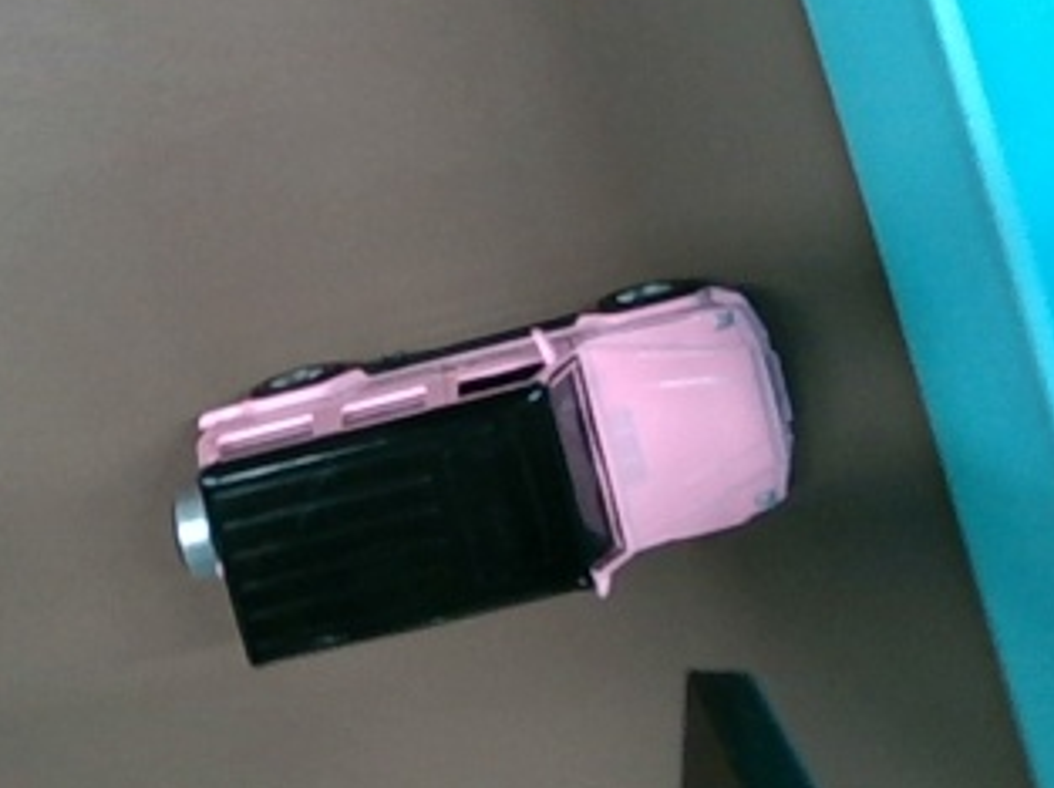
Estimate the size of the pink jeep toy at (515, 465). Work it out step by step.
Actual size ≈ 13.1 cm
Endpoints: (179, 547), (784, 400)
Size in the image = √((784 - 179)² + (547 - 400)²) = 623 px
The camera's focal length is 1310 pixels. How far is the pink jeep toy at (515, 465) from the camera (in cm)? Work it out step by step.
Distance = focal length · actual size / size in the image = 1310 · 13.1 / 623 = 27.5 cm
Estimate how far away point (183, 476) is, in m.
0.305
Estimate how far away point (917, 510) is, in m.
0.299
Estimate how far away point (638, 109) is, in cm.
29.5
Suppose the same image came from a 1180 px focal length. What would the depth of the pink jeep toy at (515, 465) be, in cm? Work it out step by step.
Distance = focal length · actual size / size in the image = 1180 · 13.1 / 623 = 24.8 cm
